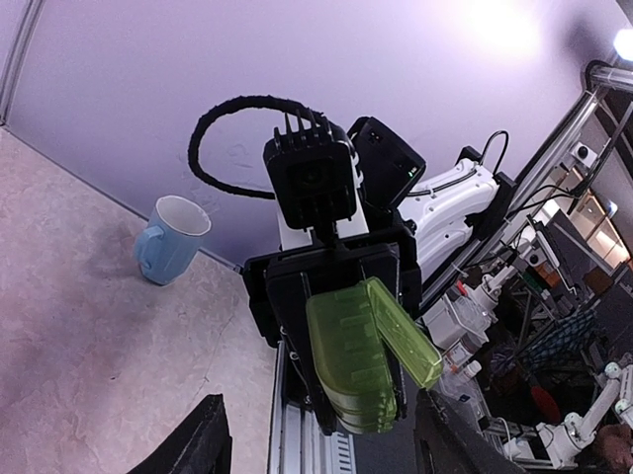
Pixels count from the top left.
What's the depth to the spot at (546, 349)?

Looks like 2.506 metres.

How far off is the spot at (474, 447) from whoever took this picture?

0.061 metres from the camera.

At what distance from the camera does the spot at (301, 296) appear?

Depth: 0.170 metres.

